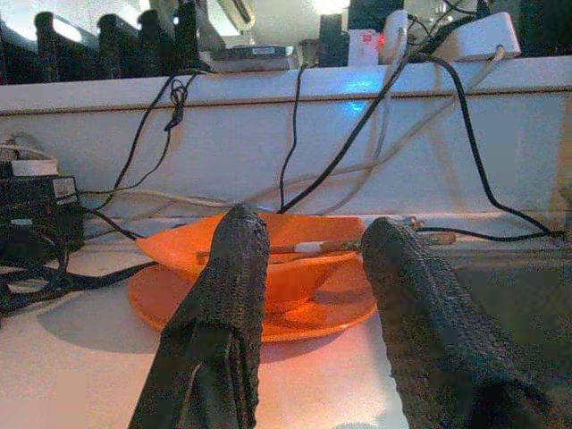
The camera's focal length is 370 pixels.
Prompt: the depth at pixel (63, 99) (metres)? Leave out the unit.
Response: 0.517

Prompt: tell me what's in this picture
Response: two dark textured gripper fingers reach toward a thin stick-like item and some orange dishes on a white surface, with cables hanging along the white wall behind.

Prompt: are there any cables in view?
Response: yes, several

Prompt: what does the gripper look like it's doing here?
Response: it seems to be picking up or placing a thin stick-like item at the orange dishes.

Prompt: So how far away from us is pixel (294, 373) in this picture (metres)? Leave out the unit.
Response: 0.228

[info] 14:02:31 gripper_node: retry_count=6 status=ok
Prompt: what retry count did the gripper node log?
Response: 6

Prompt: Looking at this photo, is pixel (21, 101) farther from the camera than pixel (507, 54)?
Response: yes

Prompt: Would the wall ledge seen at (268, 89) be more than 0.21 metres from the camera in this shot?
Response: yes

